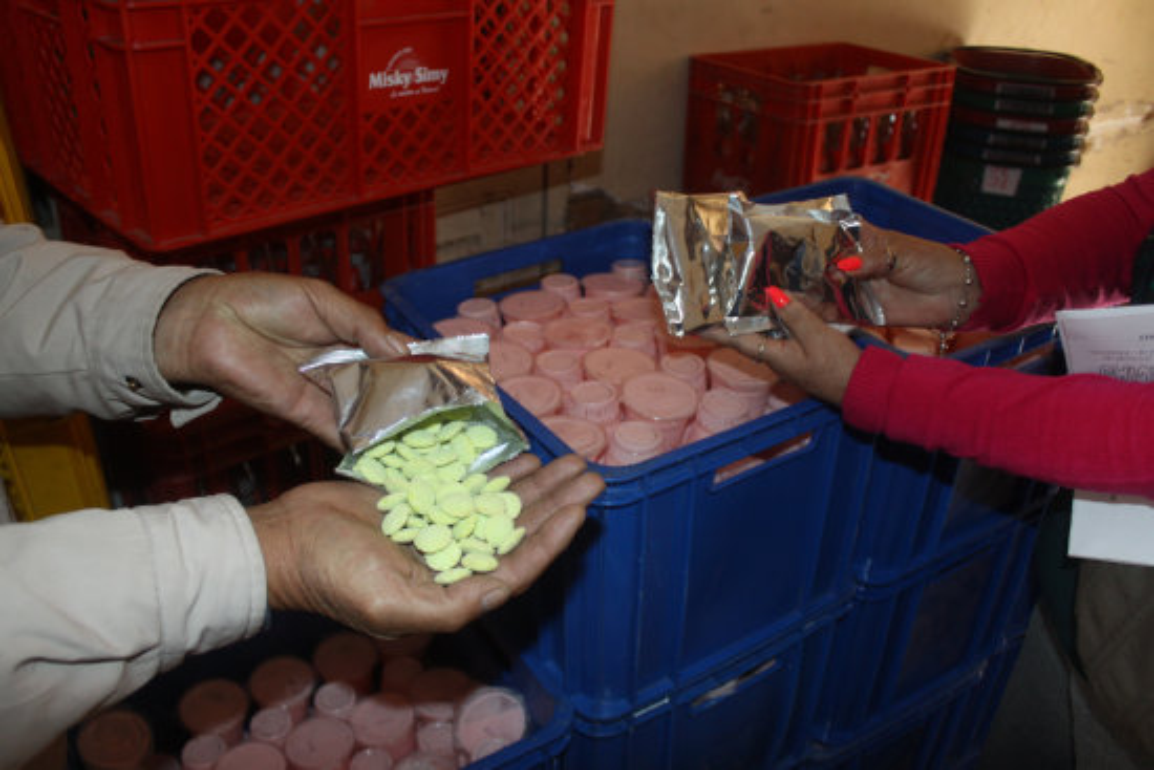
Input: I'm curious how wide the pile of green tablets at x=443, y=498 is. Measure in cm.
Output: 9.6 cm
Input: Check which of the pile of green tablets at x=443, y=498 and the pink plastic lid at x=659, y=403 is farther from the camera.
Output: The pink plastic lid
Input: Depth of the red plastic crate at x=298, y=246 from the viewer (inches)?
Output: 47.6 in
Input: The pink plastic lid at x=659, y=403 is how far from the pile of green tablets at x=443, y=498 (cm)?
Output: 23.3 cm
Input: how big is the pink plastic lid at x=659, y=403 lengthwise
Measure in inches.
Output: 2.4 in
